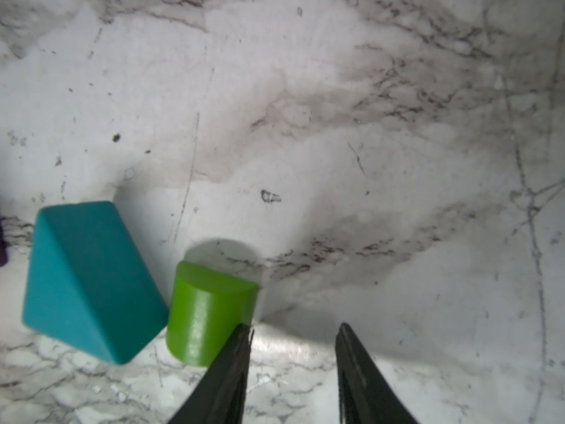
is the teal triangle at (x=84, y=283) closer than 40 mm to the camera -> No
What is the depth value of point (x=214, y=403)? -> Around 62 mm.
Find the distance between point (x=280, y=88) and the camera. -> Approximately 95 mm.
